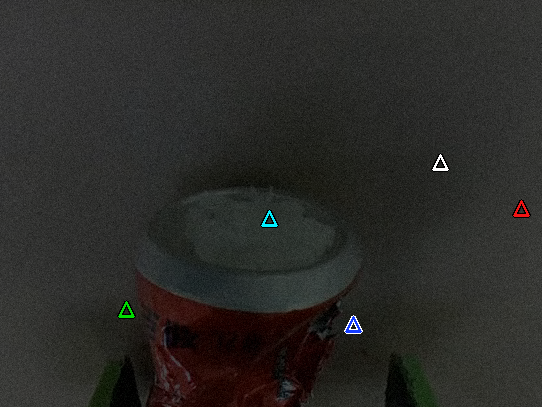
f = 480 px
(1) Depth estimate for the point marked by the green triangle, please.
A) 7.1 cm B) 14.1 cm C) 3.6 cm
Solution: B
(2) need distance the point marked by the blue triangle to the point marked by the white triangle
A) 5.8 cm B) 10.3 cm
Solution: A
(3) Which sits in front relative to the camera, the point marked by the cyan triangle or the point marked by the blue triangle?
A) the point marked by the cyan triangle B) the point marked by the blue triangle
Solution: A
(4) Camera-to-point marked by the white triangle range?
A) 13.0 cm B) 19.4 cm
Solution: A
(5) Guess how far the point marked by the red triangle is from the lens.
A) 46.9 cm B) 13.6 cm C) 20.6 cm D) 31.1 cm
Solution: B
